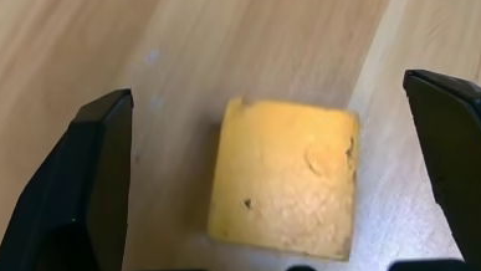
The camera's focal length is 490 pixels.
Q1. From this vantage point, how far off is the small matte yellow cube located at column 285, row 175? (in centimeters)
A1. about 14.1 cm

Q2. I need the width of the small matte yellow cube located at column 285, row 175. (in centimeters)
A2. about 4.0 cm

